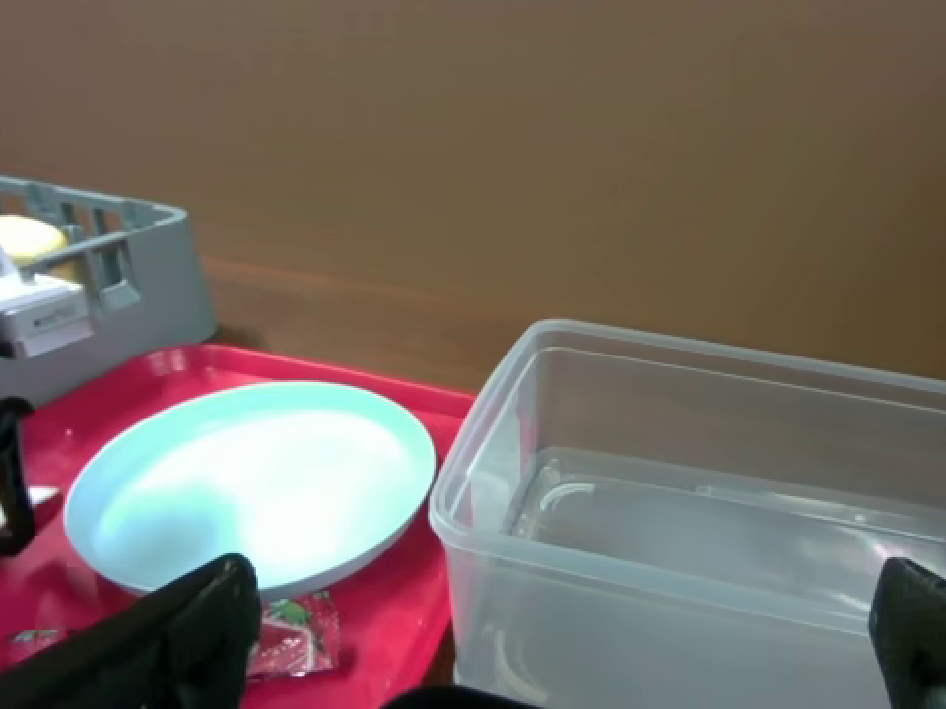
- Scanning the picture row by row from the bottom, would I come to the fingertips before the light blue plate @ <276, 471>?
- Yes.
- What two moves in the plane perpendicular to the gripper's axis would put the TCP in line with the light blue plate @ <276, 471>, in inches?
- Left: 6.8 in / down: 5.9 in.
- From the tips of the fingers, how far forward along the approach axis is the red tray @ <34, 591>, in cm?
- 14.3 cm.
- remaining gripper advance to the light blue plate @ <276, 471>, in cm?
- 23.9 cm.
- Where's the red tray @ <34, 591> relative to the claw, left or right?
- Left.
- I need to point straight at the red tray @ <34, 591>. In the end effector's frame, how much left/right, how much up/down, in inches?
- Left: 9.6 in / down: 5.8 in.
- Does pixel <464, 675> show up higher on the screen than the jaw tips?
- No.
